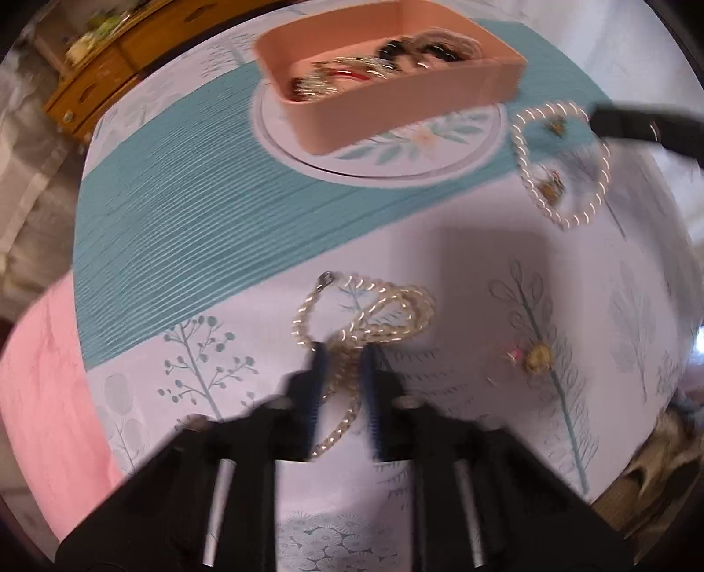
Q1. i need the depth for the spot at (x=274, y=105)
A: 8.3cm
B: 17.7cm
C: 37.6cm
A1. B

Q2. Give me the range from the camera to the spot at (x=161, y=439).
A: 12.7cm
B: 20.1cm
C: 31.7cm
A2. A

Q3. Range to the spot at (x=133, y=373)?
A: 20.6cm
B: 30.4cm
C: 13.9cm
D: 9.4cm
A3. C

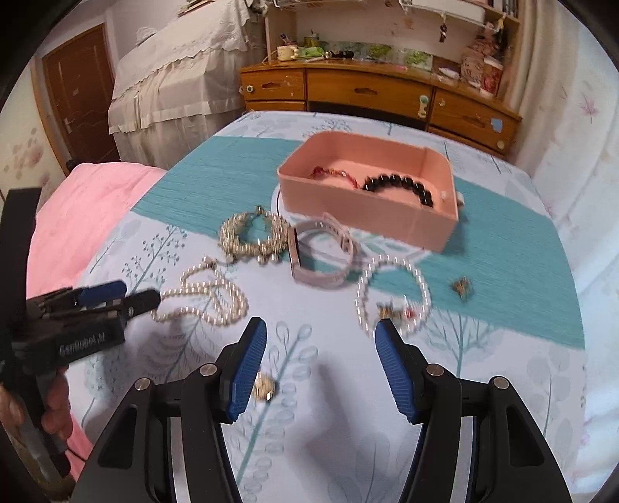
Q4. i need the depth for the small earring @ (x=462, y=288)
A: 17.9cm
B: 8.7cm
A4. A

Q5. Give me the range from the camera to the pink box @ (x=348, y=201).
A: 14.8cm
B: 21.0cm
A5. B

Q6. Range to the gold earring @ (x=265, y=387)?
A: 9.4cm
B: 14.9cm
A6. B

